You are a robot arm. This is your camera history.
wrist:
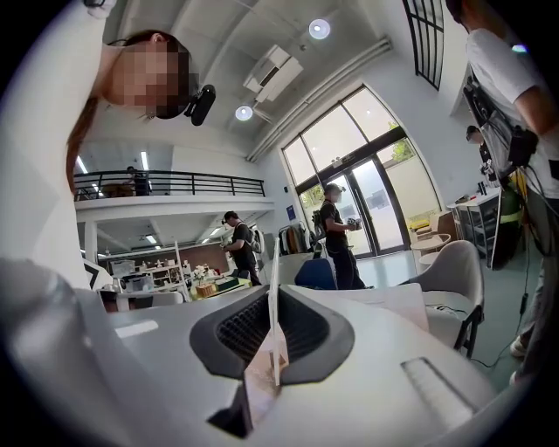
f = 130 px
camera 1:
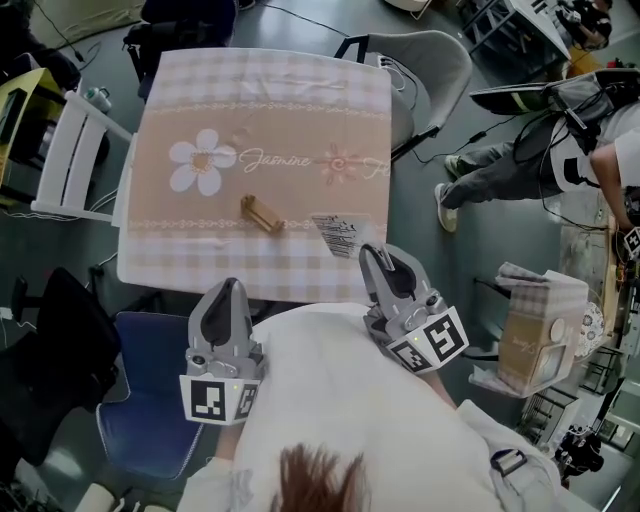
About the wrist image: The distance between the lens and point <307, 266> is 1.27 metres.
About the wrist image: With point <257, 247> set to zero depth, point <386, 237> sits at 0.43 metres.
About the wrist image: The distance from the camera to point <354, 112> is 2.77 metres.
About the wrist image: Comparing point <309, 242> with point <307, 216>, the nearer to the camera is point <309, 242>.
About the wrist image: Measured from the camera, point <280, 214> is 4.69 metres away.
